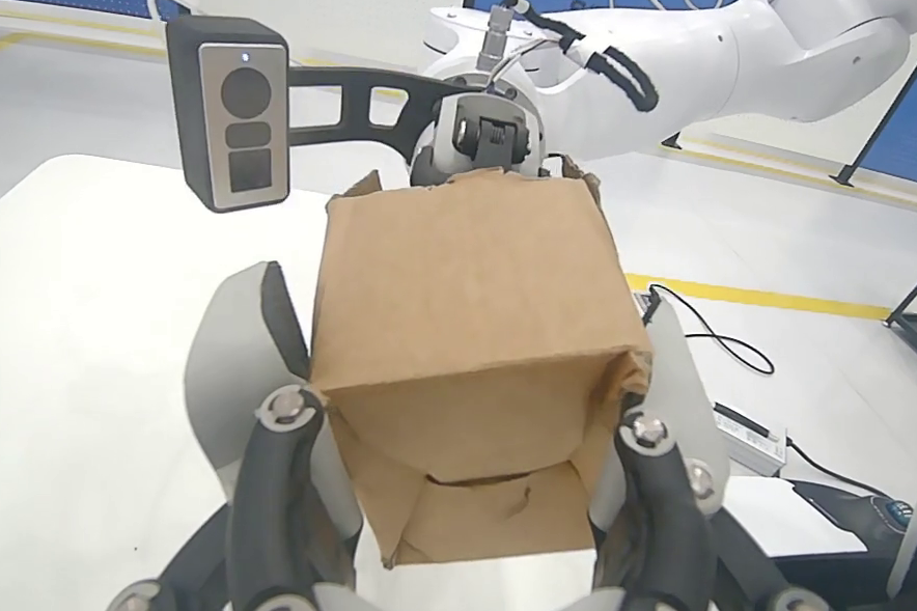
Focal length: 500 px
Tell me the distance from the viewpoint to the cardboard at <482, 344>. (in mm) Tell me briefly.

The estimated depth of the cardboard at <482, 344> from the camera is 103 millimetres.

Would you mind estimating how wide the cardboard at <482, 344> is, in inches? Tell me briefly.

A grasp on the cardboard at <482, 344> requires a jaw opening of about 2.6 inches.

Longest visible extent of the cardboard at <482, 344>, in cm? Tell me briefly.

Lengthwise, the cardboard at <482, 344> comes in at around 10.3 centimetres.

